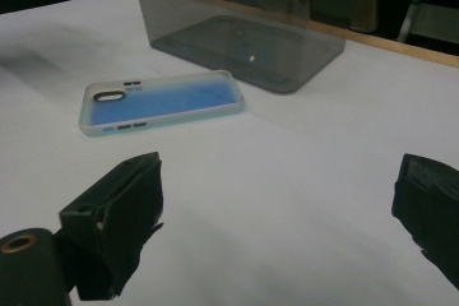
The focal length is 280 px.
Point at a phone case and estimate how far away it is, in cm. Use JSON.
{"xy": [165, 101], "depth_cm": 27.6}
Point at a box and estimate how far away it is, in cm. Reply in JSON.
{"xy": [247, 41], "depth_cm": 27.2}
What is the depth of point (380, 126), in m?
0.252
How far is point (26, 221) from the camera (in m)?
0.176
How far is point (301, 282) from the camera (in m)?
0.150
